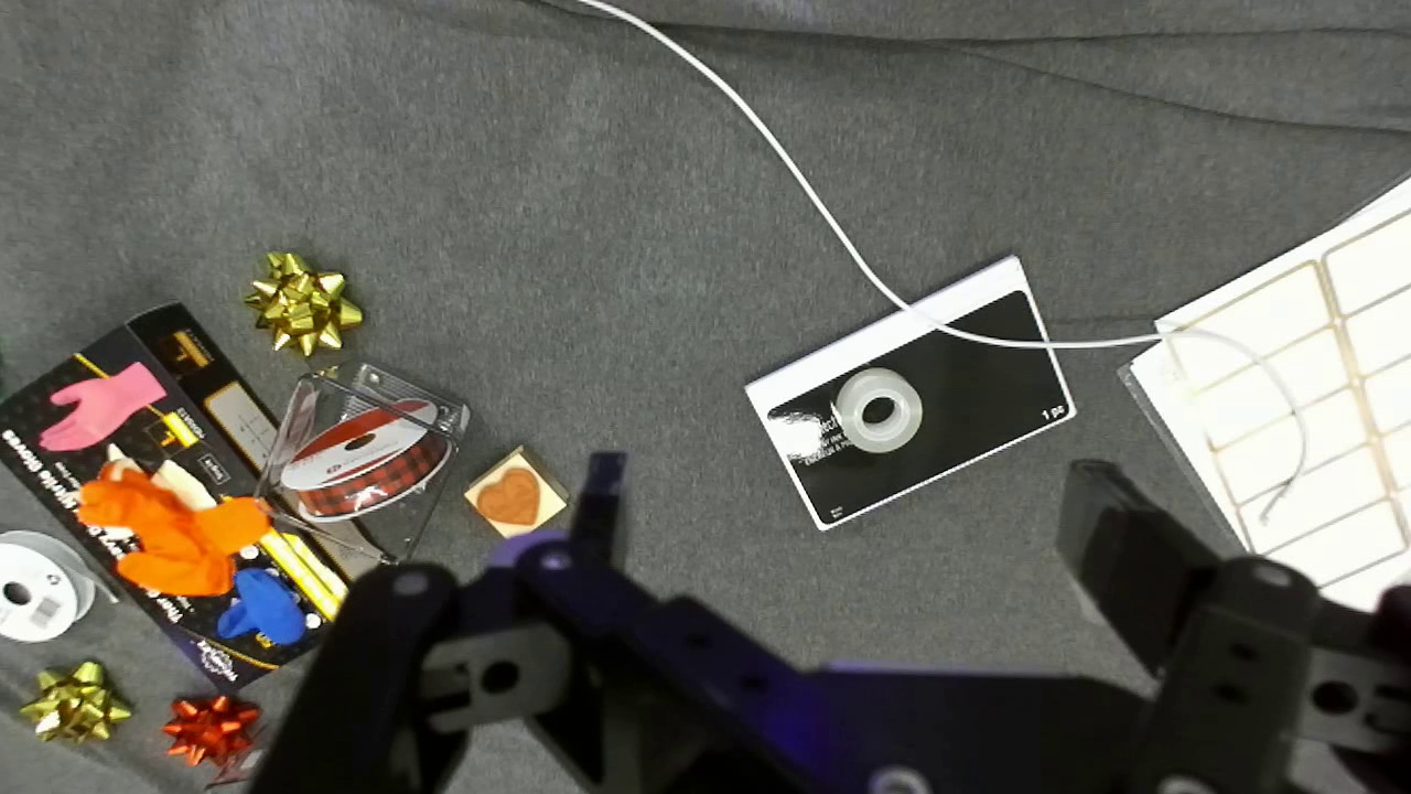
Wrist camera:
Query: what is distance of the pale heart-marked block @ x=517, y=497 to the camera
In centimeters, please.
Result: About 55.6 centimeters
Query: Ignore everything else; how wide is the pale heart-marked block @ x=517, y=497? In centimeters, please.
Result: About 5.3 centimeters
